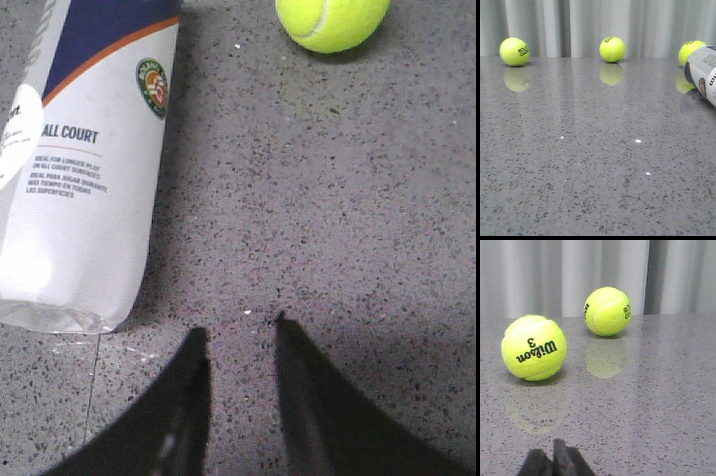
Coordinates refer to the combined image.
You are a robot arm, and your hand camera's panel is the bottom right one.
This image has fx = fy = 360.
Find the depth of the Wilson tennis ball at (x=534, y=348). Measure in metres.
0.360 metres.
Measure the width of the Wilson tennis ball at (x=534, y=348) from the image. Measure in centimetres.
6.7 centimetres.
